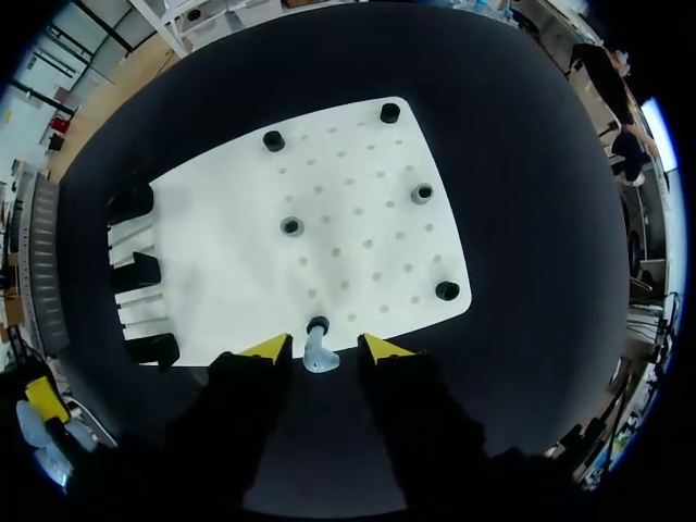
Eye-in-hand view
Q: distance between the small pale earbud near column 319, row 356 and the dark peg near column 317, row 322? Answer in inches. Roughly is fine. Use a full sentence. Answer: Going straight from the small pale earbud near column 319, row 356 to the dark peg near column 317, row 322 covers 1 inch.
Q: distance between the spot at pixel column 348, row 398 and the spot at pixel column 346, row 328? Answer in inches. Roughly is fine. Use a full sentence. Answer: In the real scene, the spot at pixel column 348, row 398 and the spot at pixel column 346, row 328 are separated by 2 inches, point to point.
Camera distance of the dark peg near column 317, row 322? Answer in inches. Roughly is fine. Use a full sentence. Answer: From the look of it, the dark peg near column 317, row 322 is 5 inches from the camera.
